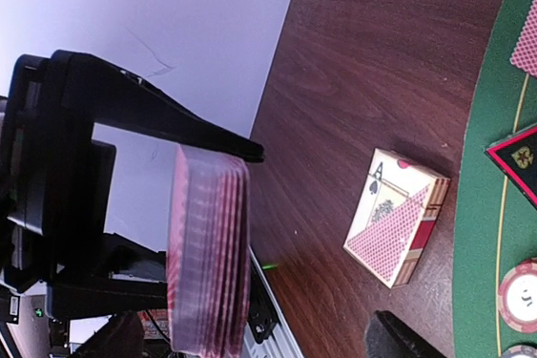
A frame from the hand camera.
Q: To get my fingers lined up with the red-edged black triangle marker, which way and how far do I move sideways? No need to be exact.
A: Estimate: 6 inches right.
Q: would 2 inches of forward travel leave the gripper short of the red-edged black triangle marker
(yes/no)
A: yes
